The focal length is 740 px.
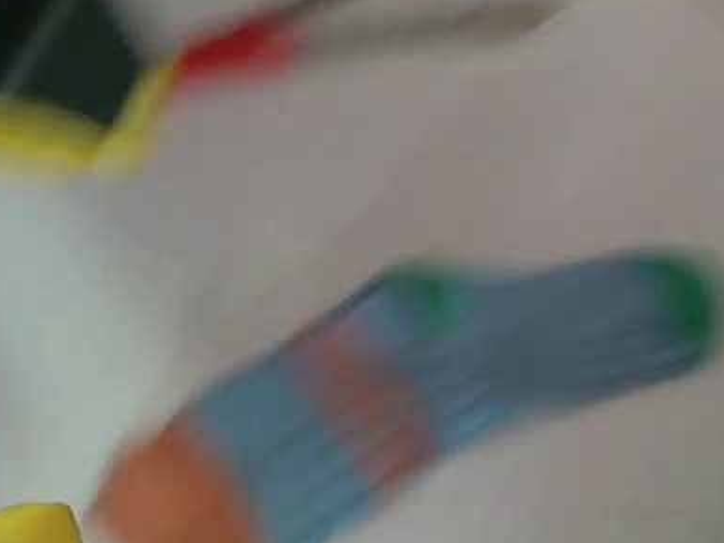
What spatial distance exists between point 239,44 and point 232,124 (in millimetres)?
70

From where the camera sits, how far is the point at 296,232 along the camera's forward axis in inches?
16.47

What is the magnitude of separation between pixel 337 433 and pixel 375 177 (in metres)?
0.165

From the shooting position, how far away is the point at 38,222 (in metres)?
0.418

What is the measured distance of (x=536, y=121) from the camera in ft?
1.554

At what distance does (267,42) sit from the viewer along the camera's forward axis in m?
0.504

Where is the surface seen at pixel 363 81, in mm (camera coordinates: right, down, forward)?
(2, -125, 490)

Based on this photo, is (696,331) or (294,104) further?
(294,104)

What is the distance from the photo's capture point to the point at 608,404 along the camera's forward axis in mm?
362

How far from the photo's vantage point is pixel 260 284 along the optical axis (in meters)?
0.398

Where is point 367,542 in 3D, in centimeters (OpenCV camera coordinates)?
(0.3, 11.9, 32.4)

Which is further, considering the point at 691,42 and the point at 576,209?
the point at 691,42

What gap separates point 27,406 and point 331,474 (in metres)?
0.147

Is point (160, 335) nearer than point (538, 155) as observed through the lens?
Yes

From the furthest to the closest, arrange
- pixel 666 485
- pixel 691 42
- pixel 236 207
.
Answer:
pixel 691 42
pixel 236 207
pixel 666 485

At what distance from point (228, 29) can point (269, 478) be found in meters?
0.319

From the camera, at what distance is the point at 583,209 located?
0.433 meters

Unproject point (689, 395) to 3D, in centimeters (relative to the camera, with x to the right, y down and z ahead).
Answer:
(16.8, 6.4, 36.5)

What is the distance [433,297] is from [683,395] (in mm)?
138

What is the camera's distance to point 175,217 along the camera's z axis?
0.422 m

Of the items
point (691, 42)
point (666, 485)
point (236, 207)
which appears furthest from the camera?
point (691, 42)

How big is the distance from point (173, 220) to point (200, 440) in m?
0.135

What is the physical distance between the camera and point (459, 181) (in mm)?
443
